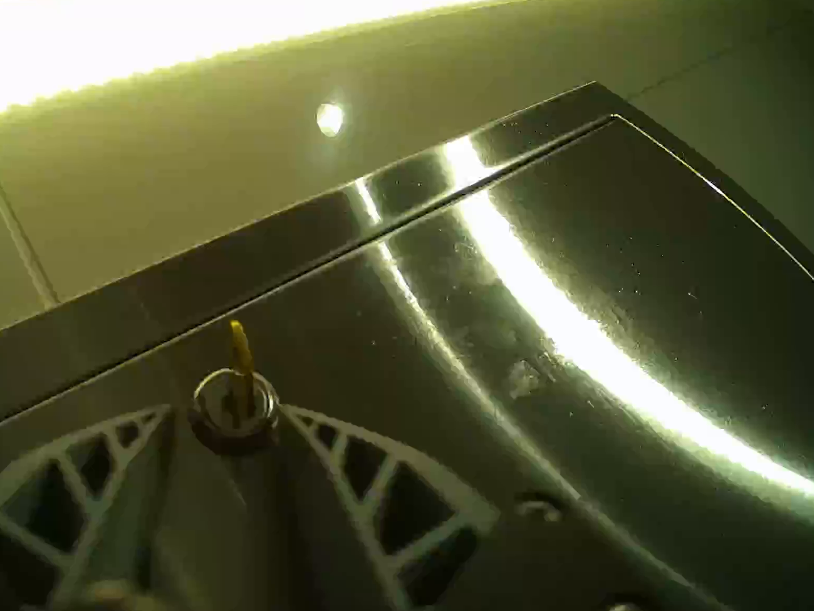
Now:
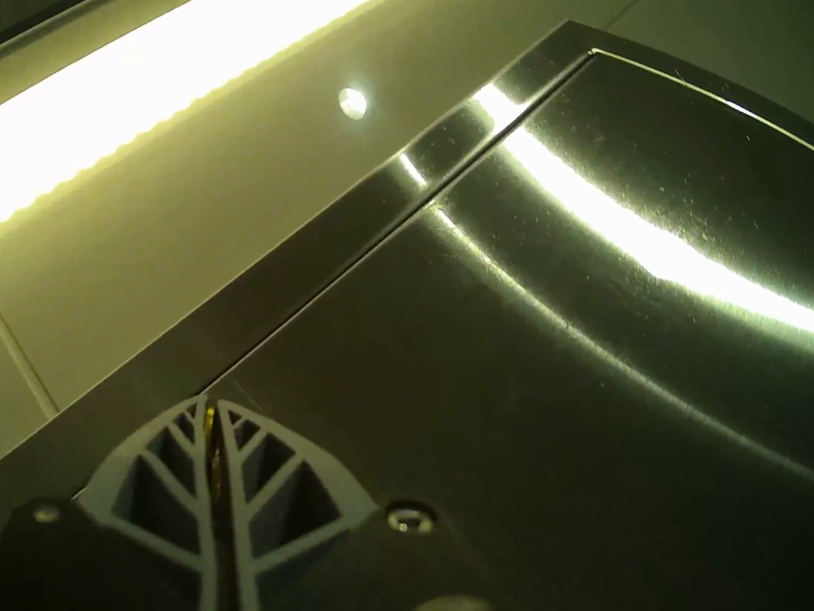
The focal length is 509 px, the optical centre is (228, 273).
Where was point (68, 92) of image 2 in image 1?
[110, 0]
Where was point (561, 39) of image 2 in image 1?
[576, 97]
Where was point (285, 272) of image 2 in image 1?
[311, 224]
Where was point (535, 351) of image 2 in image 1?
[530, 345]
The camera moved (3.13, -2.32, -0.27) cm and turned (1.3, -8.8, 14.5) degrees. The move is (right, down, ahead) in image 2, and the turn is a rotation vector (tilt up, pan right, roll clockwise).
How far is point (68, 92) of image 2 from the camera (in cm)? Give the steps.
In image 1: (110, 0)
Lens distortion: too large to triangulate
Estimated depth ≈ 26.5 cm
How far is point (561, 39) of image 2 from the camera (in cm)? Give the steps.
In image 1: (576, 97)
Lens distortion: too large to triangulate
Estimated depth ≈ 23.1 cm
